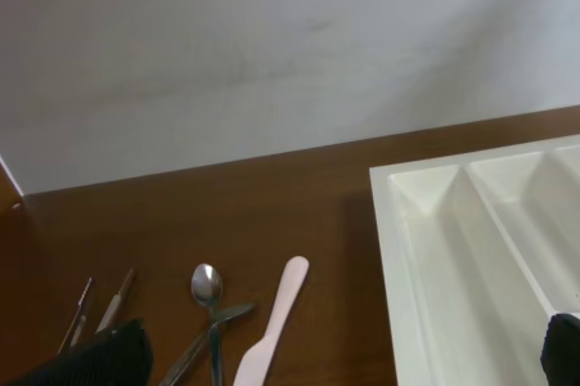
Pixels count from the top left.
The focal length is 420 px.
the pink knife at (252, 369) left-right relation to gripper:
Left.
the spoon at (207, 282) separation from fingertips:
30.5 centimeters.
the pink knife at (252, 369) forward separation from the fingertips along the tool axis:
14.3 centimeters.
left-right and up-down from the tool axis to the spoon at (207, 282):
12.6 centimeters left; 16.2 centimeters down.
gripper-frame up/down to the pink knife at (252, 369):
17.6 centimeters down.
